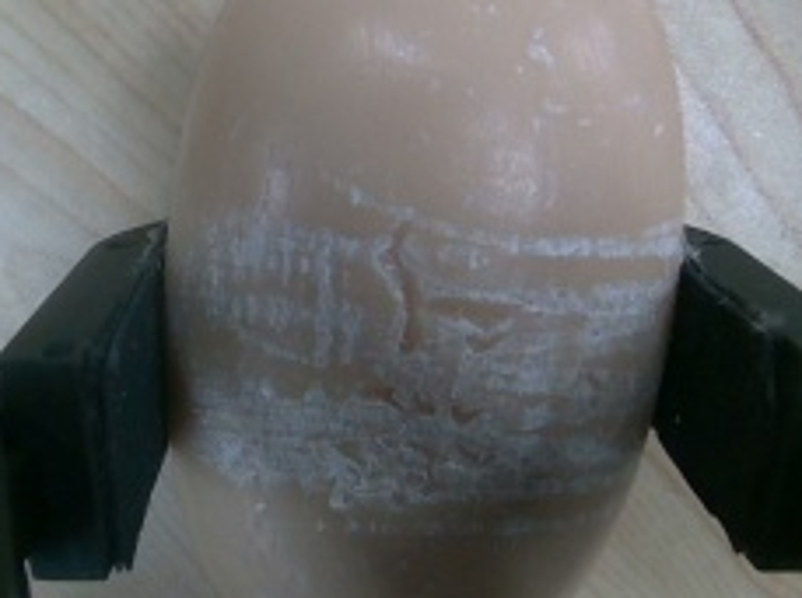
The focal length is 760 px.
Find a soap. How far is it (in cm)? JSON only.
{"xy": [429, 211], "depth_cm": 6.7}
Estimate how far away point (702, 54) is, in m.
0.098
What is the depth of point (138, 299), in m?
0.073
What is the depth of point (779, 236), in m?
0.104
